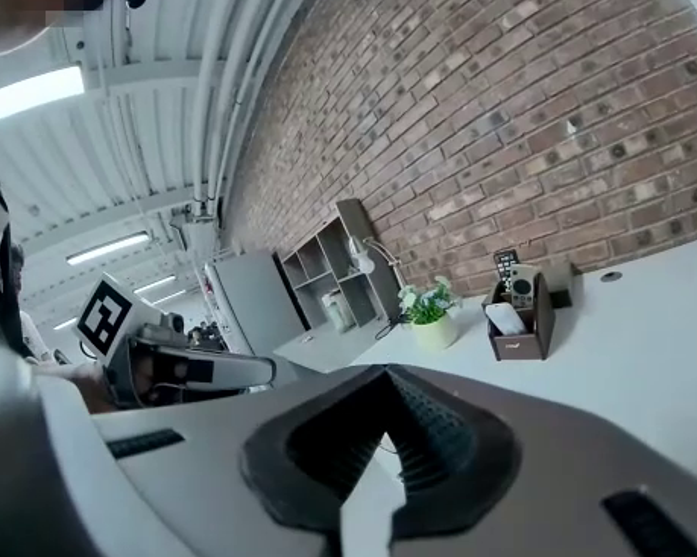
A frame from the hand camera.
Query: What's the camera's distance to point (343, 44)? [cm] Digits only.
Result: 75.2
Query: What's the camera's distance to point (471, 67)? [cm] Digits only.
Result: 46.6
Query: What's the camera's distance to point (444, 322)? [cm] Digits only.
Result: 57.3
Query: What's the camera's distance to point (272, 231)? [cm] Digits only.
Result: 206.0
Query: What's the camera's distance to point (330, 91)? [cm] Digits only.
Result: 92.6
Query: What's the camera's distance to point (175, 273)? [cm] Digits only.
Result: 398.1
